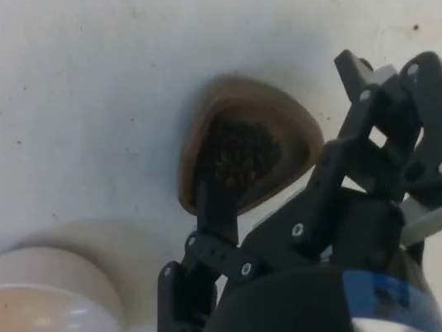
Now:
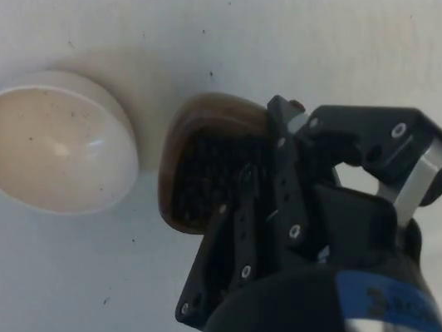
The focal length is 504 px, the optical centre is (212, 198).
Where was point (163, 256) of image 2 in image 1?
out of view
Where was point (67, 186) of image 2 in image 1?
out of view
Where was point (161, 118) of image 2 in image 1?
[149, 279]
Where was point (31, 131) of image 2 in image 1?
[4, 298]
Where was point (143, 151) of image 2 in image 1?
[128, 308]
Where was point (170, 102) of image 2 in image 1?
[160, 265]
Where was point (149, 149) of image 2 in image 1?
[135, 307]
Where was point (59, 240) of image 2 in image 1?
out of view
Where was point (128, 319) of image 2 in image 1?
out of view
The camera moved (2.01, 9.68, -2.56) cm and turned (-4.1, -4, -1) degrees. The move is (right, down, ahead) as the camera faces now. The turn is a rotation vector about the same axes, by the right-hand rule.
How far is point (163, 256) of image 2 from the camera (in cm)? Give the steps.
Match in image 1: out of view, so can't triangulate
Depth ≈ 53.0 cm
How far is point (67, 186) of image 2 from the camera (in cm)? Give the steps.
Match in image 1: out of view, so can't triangulate
Depth ≈ 41.4 cm
